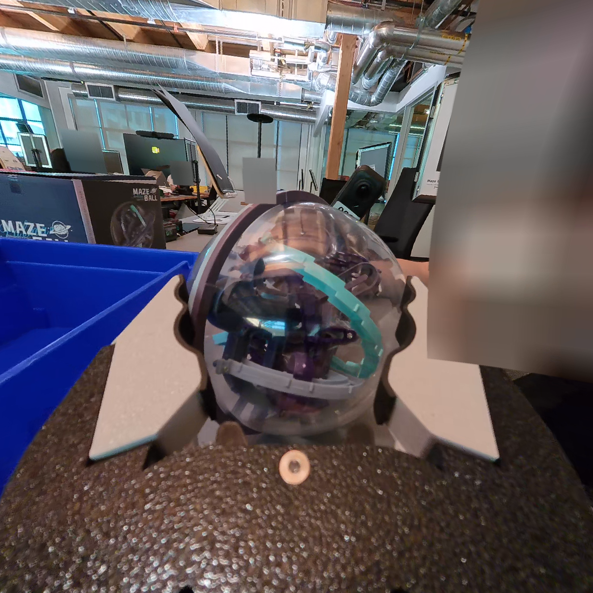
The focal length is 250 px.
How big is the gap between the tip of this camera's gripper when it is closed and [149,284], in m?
0.108

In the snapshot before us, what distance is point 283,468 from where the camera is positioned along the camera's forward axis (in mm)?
51

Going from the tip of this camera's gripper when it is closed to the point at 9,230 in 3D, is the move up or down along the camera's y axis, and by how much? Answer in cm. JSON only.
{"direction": "up", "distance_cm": 8.3}

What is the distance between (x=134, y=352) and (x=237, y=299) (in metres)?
0.048

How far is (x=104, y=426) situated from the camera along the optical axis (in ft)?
0.199

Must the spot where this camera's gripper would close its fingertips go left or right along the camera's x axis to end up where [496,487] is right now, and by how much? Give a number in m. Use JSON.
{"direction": "right", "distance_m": 0.041}

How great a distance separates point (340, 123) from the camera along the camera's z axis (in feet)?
11.514

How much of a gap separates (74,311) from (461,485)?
14.59 inches

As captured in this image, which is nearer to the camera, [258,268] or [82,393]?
[82,393]

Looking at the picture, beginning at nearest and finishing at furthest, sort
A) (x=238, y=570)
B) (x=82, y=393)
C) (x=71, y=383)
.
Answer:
(x=238, y=570), (x=82, y=393), (x=71, y=383)

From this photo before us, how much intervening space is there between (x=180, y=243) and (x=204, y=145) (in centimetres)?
64.2

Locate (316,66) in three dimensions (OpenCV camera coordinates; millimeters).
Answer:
(335, -3811, 4124)

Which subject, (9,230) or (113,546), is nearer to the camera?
(113,546)

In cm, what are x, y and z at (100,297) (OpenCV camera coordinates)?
(-22.0, 0.1, 27.9)

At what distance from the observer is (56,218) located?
34.9 cm

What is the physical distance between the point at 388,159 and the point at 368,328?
166.7 cm

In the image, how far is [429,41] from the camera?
2.650 metres

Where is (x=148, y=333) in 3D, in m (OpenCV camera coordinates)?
(-0.053, 0.013, 0.089)

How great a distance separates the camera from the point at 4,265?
26.3cm

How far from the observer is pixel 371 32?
2.680 meters

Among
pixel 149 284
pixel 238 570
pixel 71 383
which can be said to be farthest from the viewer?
pixel 149 284

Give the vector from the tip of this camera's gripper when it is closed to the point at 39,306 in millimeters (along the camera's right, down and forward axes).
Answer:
(-290, 25, 128)

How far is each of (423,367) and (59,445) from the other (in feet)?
0.315

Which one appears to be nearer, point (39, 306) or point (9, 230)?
point (39, 306)

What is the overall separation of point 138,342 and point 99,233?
1.274 feet

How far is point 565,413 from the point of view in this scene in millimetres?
301

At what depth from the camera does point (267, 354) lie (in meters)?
0.119
